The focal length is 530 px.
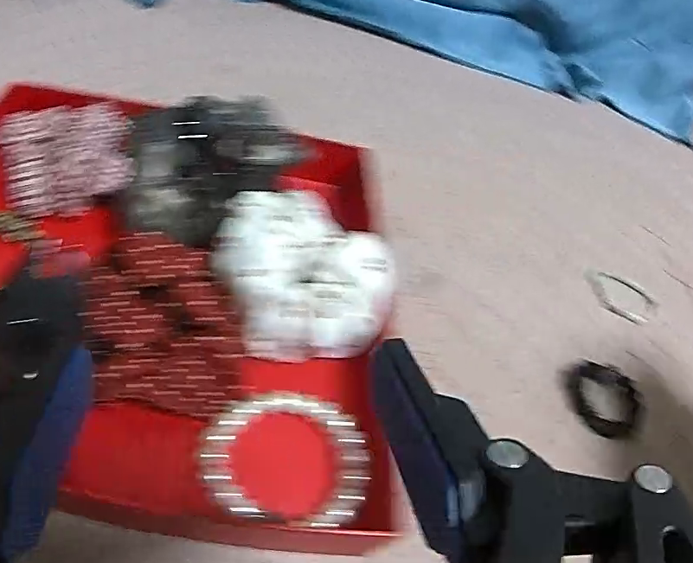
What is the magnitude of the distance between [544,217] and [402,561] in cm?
29.5

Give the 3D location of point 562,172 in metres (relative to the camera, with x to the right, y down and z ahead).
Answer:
(0.208, -0.094, 0.468)

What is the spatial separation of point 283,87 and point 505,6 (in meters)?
0.35

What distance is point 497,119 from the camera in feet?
1.62

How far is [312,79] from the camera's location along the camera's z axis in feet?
1.44

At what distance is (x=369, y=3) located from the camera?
550 mm

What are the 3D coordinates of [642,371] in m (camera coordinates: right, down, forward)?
(0.213, 0.069, 0.334)

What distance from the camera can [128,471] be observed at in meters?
0.19

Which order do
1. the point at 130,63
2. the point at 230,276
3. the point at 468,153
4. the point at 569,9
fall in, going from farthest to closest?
1. the point at 569,9
2. the point at 468,153
3. the point at 130,63
4. the point at 230,276

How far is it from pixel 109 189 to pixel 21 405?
0.636ft

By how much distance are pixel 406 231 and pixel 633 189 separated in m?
0.31

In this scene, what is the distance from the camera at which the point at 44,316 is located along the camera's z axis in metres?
0.18

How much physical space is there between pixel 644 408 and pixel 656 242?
0.20 metres

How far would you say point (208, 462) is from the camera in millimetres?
202

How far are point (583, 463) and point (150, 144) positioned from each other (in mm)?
295

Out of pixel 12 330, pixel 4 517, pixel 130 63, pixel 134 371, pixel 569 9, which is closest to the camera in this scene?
pixel 4 517

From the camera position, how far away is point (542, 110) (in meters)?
0.54

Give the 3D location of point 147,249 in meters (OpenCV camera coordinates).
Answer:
(-0.089, -0.014, 0.227)

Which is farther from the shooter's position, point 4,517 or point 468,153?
point 468,153

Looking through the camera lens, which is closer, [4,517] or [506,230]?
[4,517]

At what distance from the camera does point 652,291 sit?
0.40 metres

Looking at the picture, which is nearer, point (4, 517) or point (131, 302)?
point (4, 517)

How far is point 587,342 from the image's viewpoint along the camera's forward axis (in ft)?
1.10
